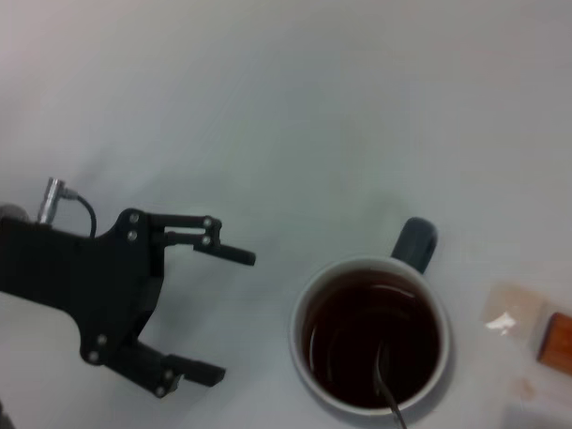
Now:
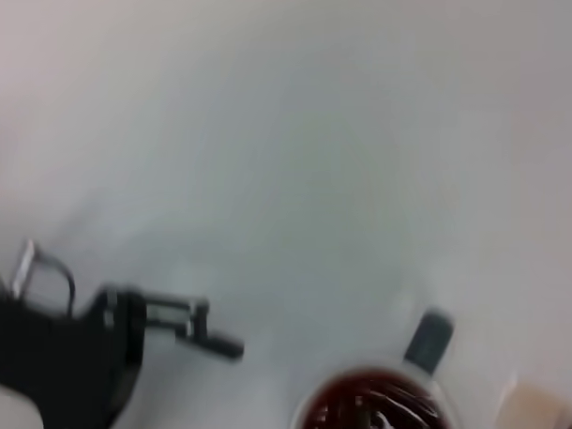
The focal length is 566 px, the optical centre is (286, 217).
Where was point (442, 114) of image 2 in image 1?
[421, 49]
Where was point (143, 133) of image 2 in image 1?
[144, 88]
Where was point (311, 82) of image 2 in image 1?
[298, 28]
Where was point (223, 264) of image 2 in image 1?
[227, 200]
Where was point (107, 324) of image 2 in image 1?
[130, 237]
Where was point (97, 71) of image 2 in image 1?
[95, 34]
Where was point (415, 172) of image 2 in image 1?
[400, 103]
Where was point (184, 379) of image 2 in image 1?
[199, 304]
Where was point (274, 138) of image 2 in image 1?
[266, 82]
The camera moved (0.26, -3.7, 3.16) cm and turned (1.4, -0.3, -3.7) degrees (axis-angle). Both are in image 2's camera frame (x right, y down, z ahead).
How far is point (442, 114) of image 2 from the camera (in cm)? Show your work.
Same point in image 1: (421, 49)
Lens distortion: small
Corrected for the turn = (421, 49) rotated by (-1.4, 0.3, 3.7) degrees = (433, 73)
Shift in y = 73 − 114 = -41 px
Pixels from centre = 73 − 217 = -144 px
Depth = (focal length × move down − pixels from centre × move ahead) / shift = (566 × (-3.7) − (-144) × 3.16) / (-41) = (-2094.2 − (-455.04)) / (-41) = -1639.16 / (-41) = 40.0 cm
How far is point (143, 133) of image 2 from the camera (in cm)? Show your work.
Same point in image 1: (144, 88)
Lens distortion: small
Corrected for the turn = (144, 88) rotated by (-1.4, 0.3, 3.7) degrees = (156, 94)
Shift in y = 94 − 133 = -39 px
Pixels from centre = 94 − 217 = -123 px
Depth = (focal length × move down − pixels from centre × move ahead) / shift = (566 × (-3.7) − (-123) × 3.16) / (-39) = (-2094.2 − (-388.68)) / (-39) = -1705.52 / (-39) = 43.7 cm
